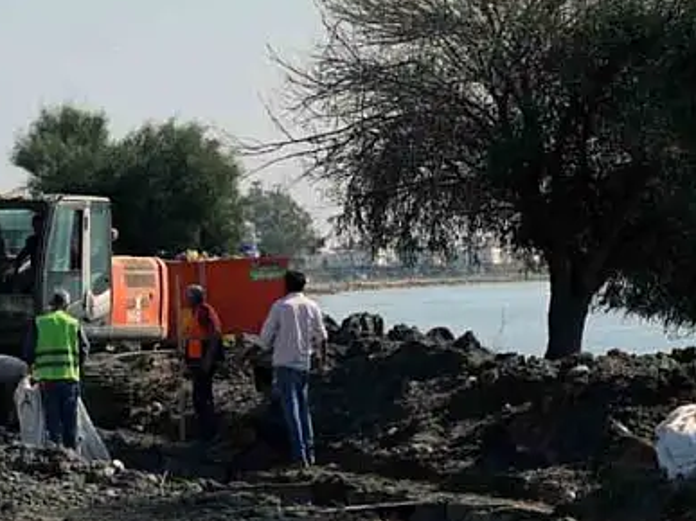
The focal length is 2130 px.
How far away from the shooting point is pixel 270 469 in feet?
62.7

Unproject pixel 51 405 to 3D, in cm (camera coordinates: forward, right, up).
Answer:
(1780, -249, -121)

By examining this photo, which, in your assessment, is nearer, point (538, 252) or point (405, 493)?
point (405, 493)

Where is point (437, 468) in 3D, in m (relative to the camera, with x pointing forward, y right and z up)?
(18.64, 0.78, -1.81)

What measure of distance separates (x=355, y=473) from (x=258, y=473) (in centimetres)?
86

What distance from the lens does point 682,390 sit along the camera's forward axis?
18.3 metres

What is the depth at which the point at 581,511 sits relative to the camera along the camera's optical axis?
1388 cm

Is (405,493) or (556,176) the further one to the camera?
(556,176)

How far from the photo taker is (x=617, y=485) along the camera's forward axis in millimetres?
13997

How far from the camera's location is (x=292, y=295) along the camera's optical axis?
57.9 feet

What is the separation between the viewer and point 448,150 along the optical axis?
27024 millimetres

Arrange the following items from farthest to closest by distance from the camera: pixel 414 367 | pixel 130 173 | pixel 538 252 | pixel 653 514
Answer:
pixel 130 173, pixel 538 252, pixel 414 367, pixel 653 514

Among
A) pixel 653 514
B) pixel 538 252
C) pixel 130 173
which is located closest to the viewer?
pixel 653 514

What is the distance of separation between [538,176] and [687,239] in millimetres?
10468

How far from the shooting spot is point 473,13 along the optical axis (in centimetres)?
2705

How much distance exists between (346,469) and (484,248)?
9044mm

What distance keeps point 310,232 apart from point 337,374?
10362 mm

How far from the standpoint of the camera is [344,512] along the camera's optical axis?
13932 millimetres

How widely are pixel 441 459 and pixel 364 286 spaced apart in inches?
2090

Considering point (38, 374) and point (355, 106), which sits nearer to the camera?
point (38, 374)

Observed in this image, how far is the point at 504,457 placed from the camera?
18.7m

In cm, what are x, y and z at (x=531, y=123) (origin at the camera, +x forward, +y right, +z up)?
(2622, 225, 169)

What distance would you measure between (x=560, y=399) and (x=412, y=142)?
8.67 meters
